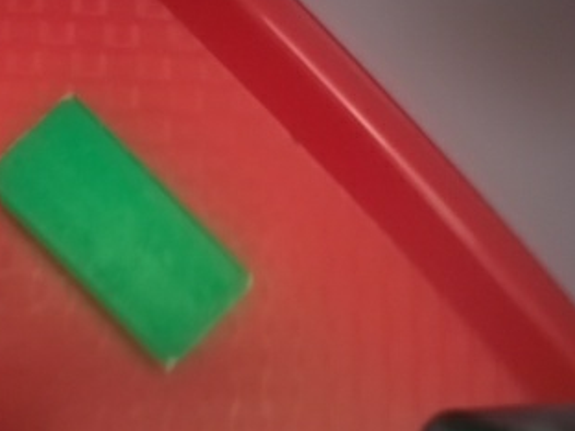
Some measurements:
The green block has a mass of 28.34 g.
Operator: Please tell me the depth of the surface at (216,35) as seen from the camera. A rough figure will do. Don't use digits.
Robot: Fifteen centimetres.
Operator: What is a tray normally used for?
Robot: Holding or carrying things
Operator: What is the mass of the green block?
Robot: The green block has a mass of 28.34 g.
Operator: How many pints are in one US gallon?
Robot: There are 8 pints in one US gallon.
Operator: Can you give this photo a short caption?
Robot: Green block on a red tray
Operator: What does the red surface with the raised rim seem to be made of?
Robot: Shiny plastic
